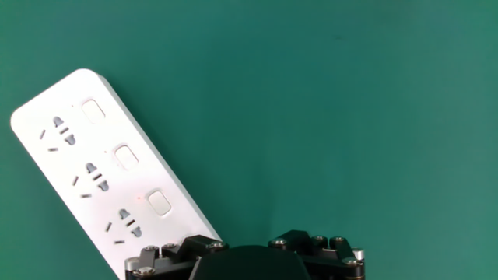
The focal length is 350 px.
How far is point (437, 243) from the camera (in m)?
0.31
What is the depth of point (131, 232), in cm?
26.4
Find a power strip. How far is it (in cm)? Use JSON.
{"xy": [110, 174], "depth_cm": 26.5}
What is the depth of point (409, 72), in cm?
30.9
